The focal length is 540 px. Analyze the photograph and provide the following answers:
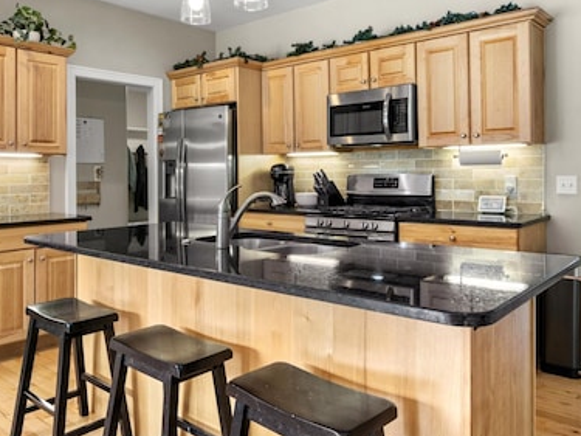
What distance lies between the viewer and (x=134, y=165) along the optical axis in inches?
262

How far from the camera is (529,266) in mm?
1796

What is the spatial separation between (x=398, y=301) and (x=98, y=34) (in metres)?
4.26

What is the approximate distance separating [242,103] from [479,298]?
3726 millimetres

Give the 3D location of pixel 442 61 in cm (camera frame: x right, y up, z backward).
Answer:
(107, 111, -377)

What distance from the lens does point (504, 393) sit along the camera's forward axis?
5.64ft

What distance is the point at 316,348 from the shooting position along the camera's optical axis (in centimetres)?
181

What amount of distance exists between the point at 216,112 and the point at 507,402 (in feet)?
11.9

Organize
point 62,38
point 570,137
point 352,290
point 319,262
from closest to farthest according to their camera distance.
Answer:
point 352,290 < point 319,262 < point 570,137 < point 62,38

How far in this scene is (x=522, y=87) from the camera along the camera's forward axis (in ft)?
11.3

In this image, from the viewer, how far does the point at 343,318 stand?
1.74 m

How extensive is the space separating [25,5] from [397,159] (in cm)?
321

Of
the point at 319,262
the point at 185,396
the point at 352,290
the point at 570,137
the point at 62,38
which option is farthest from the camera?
the point at 62,38

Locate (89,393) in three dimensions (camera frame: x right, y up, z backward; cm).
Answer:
(-104, -89, -284)

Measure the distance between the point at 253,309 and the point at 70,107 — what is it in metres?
3.28

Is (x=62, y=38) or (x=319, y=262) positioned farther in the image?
(x=62, y=38)

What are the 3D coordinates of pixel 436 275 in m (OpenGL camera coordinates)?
(0.44, -0.17, -1.66)

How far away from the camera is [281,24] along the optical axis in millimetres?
5150

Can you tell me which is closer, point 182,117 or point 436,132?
point 436,132

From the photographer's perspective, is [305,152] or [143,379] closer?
[143,379]

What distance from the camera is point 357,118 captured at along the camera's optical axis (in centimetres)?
427

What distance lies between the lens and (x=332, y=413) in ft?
4.67

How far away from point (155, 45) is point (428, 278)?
14.1 ft
